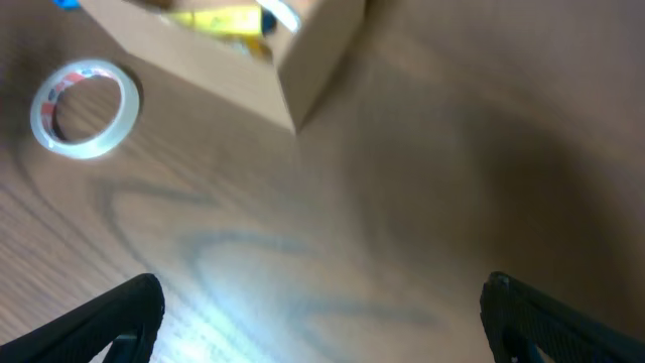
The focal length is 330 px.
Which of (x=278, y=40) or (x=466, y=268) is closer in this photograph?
(x=466, y=268)

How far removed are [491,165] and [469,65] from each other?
0.095m

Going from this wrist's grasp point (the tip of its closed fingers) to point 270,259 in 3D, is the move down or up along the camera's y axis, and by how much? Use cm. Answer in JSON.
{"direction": "down", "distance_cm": 2.9}

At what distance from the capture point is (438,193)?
0.873ft

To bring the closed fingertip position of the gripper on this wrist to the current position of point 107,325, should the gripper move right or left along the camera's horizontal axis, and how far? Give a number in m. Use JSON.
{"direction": "left", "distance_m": 0.047}

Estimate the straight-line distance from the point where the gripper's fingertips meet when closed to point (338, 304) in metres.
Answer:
0.167

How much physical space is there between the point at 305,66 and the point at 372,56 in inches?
3.87

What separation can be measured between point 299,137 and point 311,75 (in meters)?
0.057

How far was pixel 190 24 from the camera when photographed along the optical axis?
0.984ft

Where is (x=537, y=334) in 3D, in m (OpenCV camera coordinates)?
(0.048, 0.034, 0.072)

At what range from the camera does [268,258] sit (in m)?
0.261

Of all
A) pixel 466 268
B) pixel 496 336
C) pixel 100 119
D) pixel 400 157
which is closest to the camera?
pixel 496 336

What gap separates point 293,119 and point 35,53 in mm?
278

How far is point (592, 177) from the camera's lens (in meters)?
0.262

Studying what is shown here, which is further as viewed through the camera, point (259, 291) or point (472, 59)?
point (472, 59)

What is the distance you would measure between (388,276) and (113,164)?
0.837ft

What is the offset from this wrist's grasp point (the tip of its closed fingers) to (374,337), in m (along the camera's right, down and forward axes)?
(0.041, 0.082, 0.147)

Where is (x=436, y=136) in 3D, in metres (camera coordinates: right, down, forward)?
(0.100, -0.037, 0.279)

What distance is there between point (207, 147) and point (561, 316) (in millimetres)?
272

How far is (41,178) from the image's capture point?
0.948 feet

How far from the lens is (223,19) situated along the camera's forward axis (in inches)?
11.80

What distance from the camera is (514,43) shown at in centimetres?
29.6

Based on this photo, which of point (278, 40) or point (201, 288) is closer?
point (201, 288)

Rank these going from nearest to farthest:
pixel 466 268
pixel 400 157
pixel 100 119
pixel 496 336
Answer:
pixel 496 336 → pixel 466 268 → pixel 400 157 → pixel 100 119

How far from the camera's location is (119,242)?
10.68 inches

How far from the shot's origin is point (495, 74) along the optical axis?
0.951ft

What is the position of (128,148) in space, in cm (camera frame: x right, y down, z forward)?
(-17.1, -2.8, 29.2)
